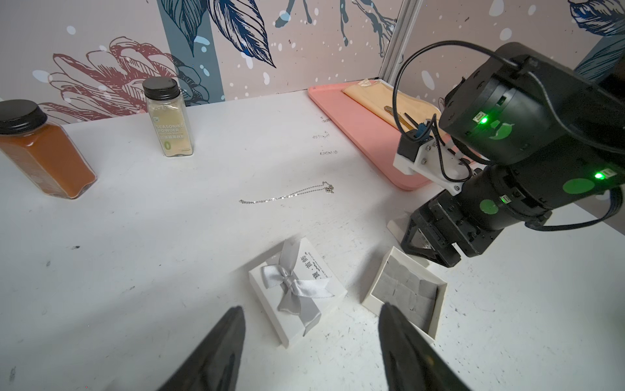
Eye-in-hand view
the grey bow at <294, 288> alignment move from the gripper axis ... 17 mm left, 88 mm down.
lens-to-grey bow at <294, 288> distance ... 214 mm.
